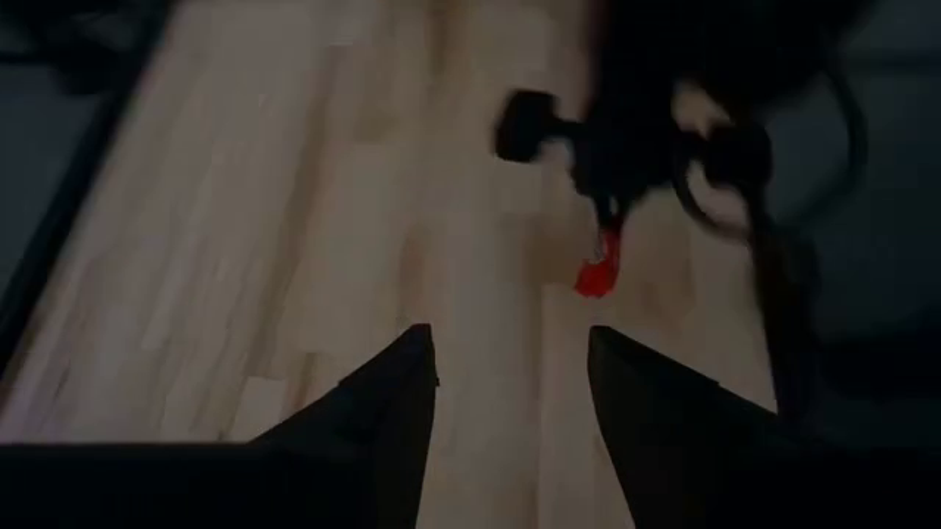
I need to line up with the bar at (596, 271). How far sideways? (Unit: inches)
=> 4.1 inches to the right.
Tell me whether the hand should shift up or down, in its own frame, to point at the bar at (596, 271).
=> Down.
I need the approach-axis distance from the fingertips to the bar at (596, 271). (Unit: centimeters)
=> 33.0 centimeters.
